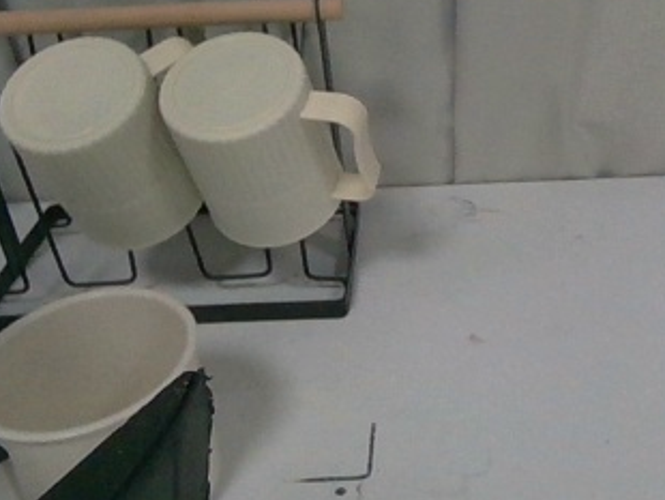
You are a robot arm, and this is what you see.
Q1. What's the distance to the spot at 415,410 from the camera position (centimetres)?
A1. 45.5 cm or so.

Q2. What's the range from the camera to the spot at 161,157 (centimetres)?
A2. Approximately 45.2 cm.

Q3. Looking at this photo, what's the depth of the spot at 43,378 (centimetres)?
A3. Approximately 41.6 cm.

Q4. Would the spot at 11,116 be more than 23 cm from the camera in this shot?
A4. yes

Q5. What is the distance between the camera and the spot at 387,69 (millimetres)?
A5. Roughly 566 mm.

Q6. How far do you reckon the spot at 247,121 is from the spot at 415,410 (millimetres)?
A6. It comes to 173 mm.

